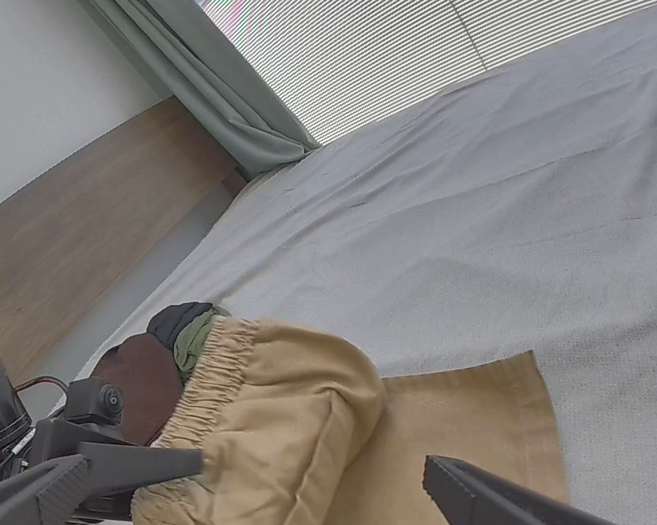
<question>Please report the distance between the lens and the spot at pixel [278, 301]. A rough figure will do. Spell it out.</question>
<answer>Fifty-four centimetres.</answer>
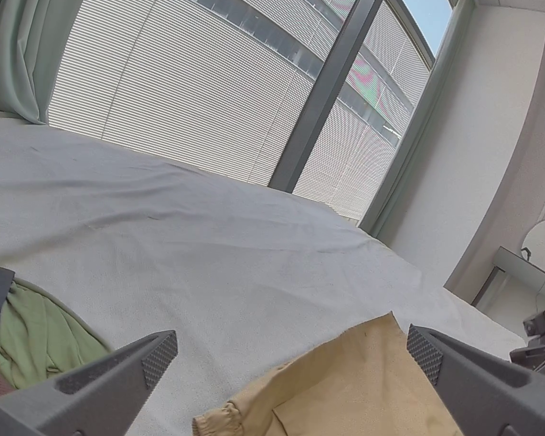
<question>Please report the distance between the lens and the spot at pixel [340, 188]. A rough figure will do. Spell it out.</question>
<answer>One hundred eighty-seven centimetres.</answer>
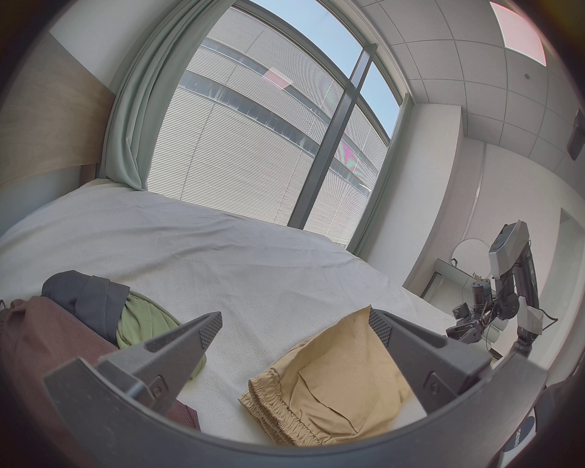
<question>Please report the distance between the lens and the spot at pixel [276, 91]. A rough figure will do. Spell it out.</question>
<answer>Ninety-nine centimetres.</answer>
